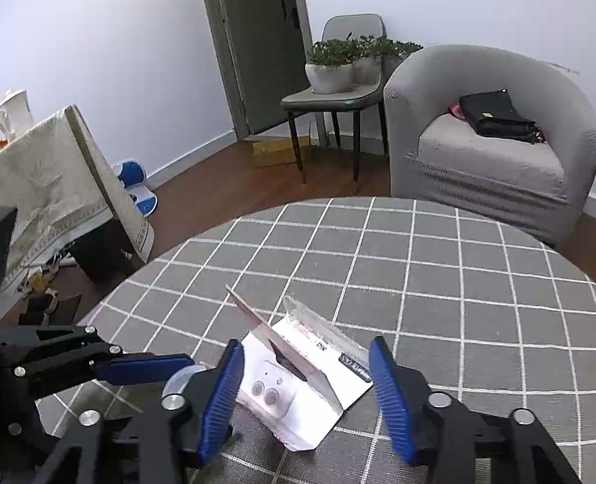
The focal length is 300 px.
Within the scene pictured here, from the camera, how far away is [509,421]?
0.06m

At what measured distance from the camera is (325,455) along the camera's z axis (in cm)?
11.6

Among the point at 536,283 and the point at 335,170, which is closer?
the point at 536,283

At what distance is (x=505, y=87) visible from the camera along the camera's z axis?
892mm

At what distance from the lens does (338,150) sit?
173.6 centimetres

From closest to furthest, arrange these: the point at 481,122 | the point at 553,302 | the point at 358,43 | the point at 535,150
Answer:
the point at 553,302 < the point at 535,150 < the point at 481,122 < the point at 358,43

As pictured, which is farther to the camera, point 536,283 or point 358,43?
point 358,43

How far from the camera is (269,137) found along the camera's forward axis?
86.72 inches

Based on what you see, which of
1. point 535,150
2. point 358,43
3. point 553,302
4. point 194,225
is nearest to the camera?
point 553,302

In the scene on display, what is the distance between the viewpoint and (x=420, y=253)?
21.5 centimetres

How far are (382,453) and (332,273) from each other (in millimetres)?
129

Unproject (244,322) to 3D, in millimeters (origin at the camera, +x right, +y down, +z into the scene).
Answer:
(-36, 53, 192)

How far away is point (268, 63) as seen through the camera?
2.21 meters

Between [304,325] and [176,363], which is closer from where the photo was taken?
[176,363]

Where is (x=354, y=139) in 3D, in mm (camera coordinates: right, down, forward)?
(232, -428, 1174)

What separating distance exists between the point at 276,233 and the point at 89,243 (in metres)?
1.23

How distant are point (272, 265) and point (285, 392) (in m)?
0.11

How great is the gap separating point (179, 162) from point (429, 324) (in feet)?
7.01

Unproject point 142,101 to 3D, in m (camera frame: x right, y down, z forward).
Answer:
(-1.010, -0.933, 1.604)

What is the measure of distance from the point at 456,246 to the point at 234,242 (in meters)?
0.19

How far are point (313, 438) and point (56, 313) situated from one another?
1478 millimetres

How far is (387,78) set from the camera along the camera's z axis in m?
1.24

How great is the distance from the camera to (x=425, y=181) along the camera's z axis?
892 mm
